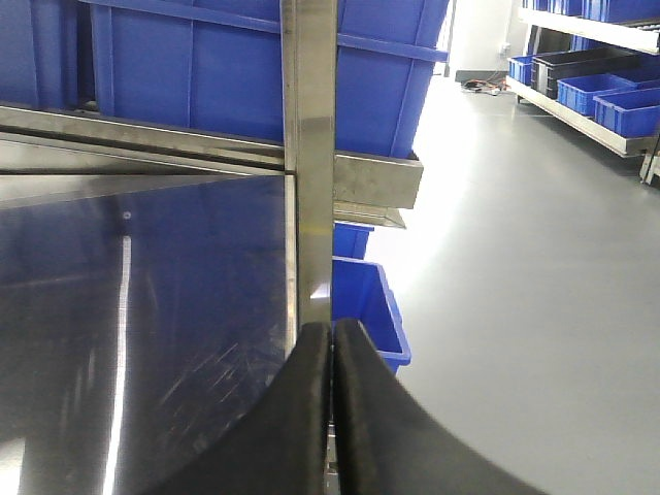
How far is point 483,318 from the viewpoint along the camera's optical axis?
5.464 ft

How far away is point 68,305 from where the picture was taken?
0.384 metres

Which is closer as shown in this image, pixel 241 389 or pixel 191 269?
pixel 241 389

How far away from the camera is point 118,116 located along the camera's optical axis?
71.2cm

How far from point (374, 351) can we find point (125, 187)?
0.578 meters

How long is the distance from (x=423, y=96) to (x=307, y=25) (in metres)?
0.215

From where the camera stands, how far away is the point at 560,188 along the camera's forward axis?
2.623 meters

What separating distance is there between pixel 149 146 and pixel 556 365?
1289 mm

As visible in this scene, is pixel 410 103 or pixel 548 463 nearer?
pixel 410 103

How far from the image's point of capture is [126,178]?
0.639 meters

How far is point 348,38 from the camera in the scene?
668 millimetres

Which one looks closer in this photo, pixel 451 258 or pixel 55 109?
pixel 55 109

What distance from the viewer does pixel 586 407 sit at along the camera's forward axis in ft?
4.377

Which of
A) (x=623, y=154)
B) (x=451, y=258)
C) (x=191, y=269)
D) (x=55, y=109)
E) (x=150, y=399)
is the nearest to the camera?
(x=150, y=399)

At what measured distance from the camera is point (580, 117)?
3119 millimetres

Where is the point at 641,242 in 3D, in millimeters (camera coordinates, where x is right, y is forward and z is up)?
(1297, 2129, -48)

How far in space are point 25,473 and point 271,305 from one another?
187mm

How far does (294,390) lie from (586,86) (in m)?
3.768

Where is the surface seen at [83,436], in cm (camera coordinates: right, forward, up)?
(-13.2, 27.7, -11.1)

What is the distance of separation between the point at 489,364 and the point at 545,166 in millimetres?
1783

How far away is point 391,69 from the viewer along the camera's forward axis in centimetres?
70.1

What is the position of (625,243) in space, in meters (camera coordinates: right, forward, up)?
(1.223, 2.119, -0.052)

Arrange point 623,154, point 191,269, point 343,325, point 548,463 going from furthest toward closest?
1. point 623,154
2. point 548,463
3. point 191,269
4. point 343,325
